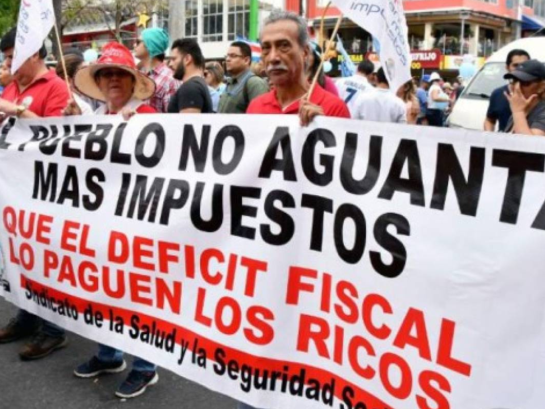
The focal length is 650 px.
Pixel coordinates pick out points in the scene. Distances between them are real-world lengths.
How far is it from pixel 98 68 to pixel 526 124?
2.51 metres

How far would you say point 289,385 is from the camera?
248cm

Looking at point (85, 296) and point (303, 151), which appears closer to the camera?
point (303, 151)

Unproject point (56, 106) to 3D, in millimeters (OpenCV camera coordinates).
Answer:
(-1289, -582, 3900)

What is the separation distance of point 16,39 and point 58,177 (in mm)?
903

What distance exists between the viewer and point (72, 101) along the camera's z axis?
139 inches

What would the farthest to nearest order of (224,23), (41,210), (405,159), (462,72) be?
(224,23) → (462,72) → (41,210) → (405,159)

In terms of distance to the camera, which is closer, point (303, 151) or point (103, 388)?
point (303, 151)

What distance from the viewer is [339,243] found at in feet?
7.67

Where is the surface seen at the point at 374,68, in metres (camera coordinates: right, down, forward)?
(1.29, -1.73, 8.22)

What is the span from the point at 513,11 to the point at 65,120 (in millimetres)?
44855

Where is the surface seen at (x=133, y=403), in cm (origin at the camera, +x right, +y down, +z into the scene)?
(-72, 102, 336)

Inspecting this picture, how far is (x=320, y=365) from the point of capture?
240 cm

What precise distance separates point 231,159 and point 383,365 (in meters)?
1.04

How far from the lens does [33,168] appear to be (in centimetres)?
354

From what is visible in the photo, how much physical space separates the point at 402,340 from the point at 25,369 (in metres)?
2.52

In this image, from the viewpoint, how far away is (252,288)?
255 cm

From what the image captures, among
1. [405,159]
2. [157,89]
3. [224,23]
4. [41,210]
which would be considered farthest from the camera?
[224,23]

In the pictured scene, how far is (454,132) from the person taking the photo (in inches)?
82.9

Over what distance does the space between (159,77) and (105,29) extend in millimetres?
54754

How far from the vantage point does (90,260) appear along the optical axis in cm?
317

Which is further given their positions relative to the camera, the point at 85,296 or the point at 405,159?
the point at 85,296

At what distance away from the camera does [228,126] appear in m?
2.75
